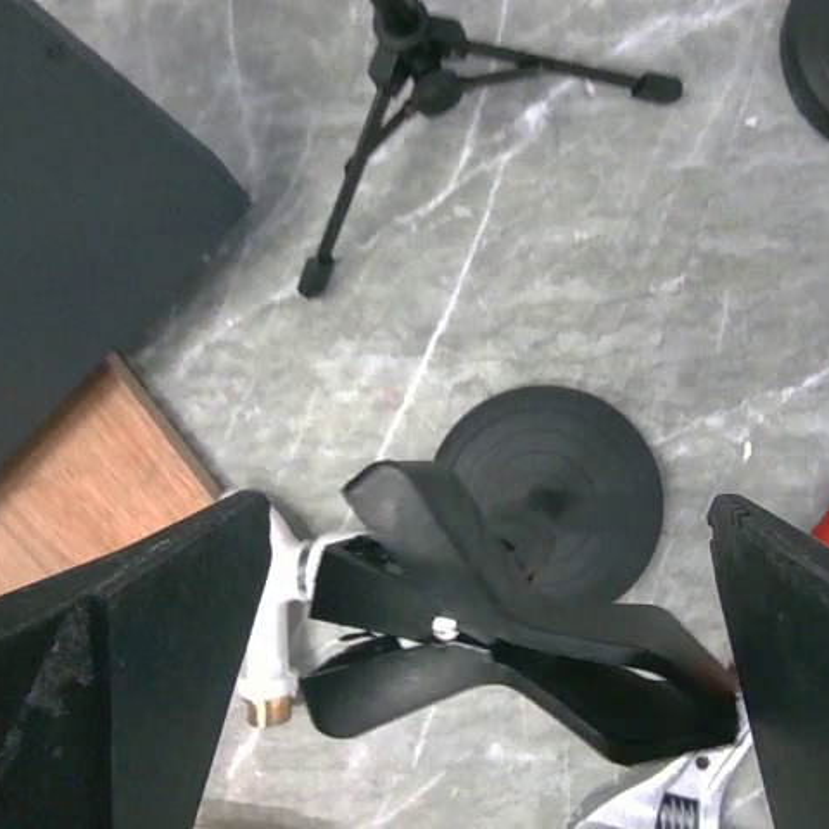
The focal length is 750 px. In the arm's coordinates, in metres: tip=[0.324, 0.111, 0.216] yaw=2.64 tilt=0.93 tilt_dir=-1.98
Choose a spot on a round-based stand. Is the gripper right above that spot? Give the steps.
Round-based stand: at (548, 456)
Going straight down, the gripper lands at: (560, 474)
Error right in the picture ≈ -0.005 m
Error up in the picture ≈ 0.009 m
Picture right, in the arm's axes = (cos(yaw), sin(yaw)) = (cos(2.64), sin(2.64)) = (-0.877, 0.481)
Picture up, in the arm's axes = (-sin(yaw), cos(yaw)) = (-0.481, -0.877)
Move = error right · picture right + error up · picture up = -0.005 · (-0.877, 0.481) + 0.009 · (-0.481, -0.877) = (0.000, -0.010) m
Target = tip + move = (0.324, 0.111) + (0.000, -0.010) = (0.324, 0.101) m
Length of the move = √(0.000² + (-0.010)²) = 0.010 m
Lined up (within 0.02 m)? 0.010 < 0.02, so yes
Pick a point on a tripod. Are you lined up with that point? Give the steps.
Tripod: at (422, 38)
Going straight down, the gripper lands at: (560, 474)
Error right in the picture ≈ -0.048 m
Error up in the picture ≈ 0.172 m
Picture right, in the arm's axes = (cos(yaw), sin(yaw)) = (cos(2.64), sin(2.64)) = (-0.877, 0.481)
Picture up, in the arm's axes = (-sin(yaw), cos(yaw)) = (-0.481, -0.877)
Move = error right · picture right + error up · picture up = -0.048 · (-0.877, 0.481) + 0.172 · (-0.481, -0.877) = (-0.041, -0.174) m
Target = tip + move = (0.324, 0.111) + (-0.041, -0.174) = (0.283, -0.063) m
Length of the move = √((-0.041)² + (-0.174)²) = 0.179 m
Lined up (within 0.02 m)? 0.179 ≥ 0.02, so no
